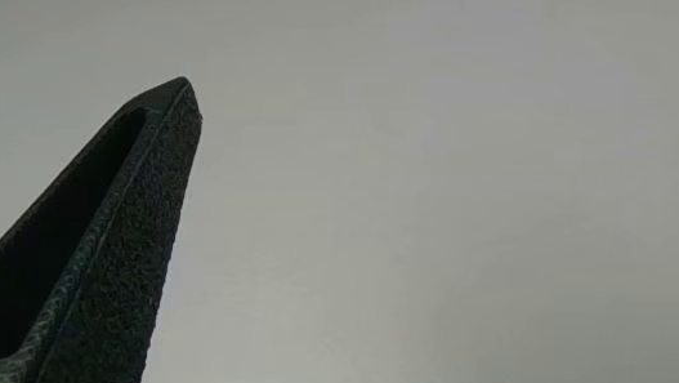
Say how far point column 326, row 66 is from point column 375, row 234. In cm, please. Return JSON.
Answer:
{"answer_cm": 9.6}
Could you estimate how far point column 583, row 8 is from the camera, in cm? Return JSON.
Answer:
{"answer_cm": 33.2}
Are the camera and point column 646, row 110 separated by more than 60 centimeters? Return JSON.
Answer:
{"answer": false}
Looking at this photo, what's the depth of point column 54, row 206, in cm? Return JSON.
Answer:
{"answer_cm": 9.6}
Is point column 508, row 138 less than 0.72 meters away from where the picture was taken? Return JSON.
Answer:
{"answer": true}
